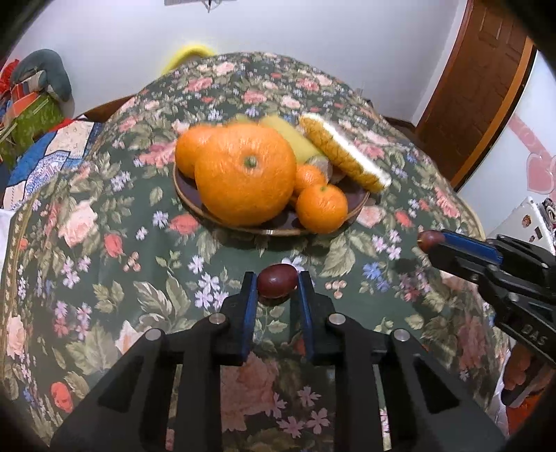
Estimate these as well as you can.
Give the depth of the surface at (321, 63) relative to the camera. About 117.1 centimetres.
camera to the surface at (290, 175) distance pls About 12.5 centimetres.
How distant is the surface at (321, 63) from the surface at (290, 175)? About 154.9 centimetres.
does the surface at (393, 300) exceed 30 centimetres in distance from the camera No.
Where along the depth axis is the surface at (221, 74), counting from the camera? About 37.7 centimetres.
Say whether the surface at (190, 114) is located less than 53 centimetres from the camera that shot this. Yes.
